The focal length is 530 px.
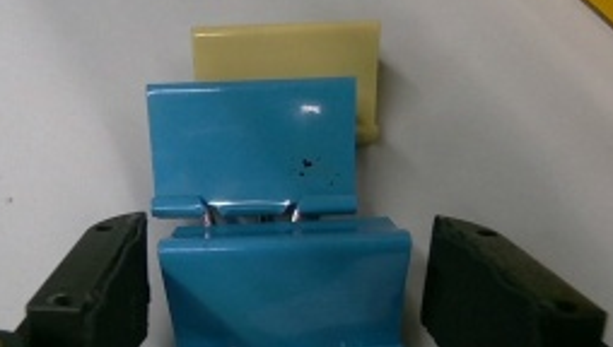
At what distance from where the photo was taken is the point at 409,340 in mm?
111

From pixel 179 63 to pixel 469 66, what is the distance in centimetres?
7.3

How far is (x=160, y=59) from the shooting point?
0.138 meters

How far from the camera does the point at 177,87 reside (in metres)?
0.102

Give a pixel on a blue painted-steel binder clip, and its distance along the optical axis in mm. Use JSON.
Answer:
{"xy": [281, 290], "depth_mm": 89}

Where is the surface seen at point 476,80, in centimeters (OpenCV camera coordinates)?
(4.1, -2.2, 13.7)

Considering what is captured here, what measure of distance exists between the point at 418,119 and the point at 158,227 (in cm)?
6.7

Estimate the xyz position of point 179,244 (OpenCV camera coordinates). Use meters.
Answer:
(-0.021, 0.012, 0.085)

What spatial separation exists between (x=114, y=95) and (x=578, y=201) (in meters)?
0.113

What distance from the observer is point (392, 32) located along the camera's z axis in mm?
142

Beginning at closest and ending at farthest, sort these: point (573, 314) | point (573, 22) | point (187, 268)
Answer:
point (573, 314) < point (187, 268) < point (573, 22)

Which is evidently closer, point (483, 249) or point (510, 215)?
point (483, 249)

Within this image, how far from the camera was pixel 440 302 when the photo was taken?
89mm

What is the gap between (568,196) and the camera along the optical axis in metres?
0.125

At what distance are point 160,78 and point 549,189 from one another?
0.318 feet

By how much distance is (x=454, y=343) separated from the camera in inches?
3.31

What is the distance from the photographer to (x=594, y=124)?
13.3 cm

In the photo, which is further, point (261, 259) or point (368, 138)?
point (368, 138)
